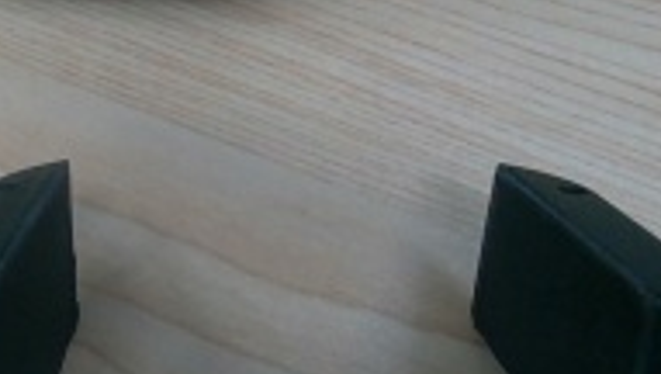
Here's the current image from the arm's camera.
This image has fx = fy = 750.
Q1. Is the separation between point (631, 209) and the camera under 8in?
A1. Yes.

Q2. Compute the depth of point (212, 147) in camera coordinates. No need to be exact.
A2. About 5in.

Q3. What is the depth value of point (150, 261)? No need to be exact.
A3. About 4in.

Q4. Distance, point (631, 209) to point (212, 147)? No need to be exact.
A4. About 3in.

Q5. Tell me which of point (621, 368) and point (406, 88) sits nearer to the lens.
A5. Point (621, 368).

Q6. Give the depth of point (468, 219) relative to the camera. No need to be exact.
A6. About 5in.

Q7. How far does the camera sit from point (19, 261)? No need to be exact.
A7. About 3in.

